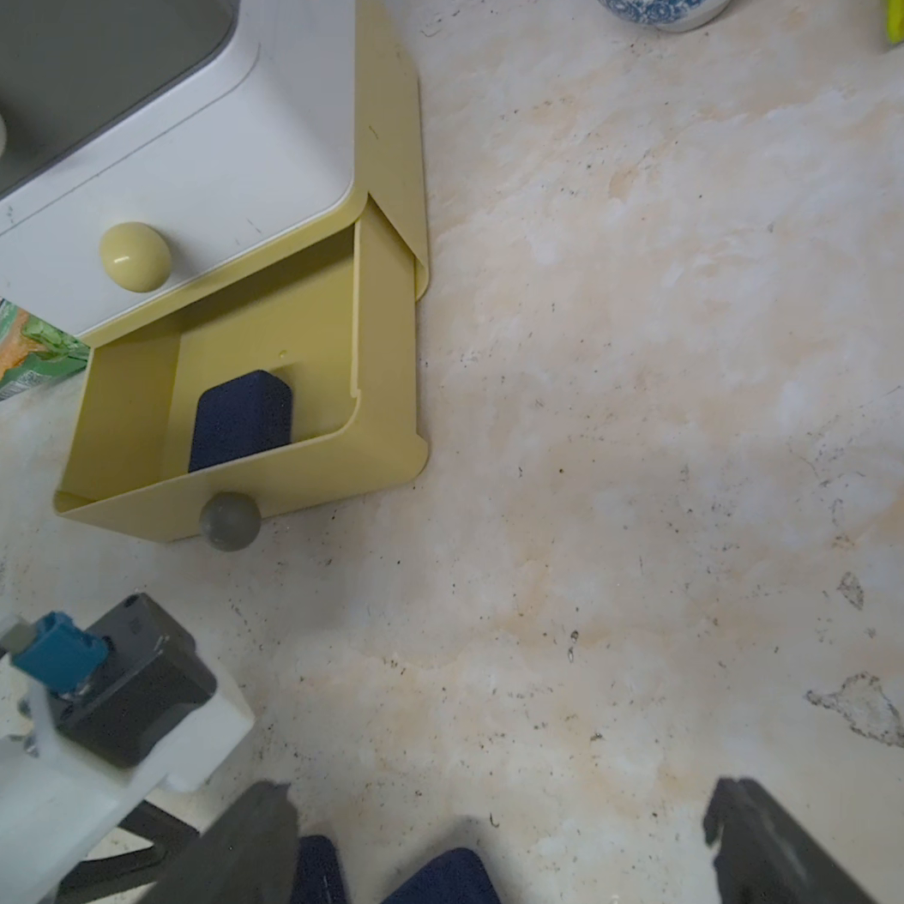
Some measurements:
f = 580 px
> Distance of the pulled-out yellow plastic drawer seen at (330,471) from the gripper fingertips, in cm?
20.2 cm from the fingertips.
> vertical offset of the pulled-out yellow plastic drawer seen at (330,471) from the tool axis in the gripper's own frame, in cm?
It's 3.8 cm down in the gripper's frame.
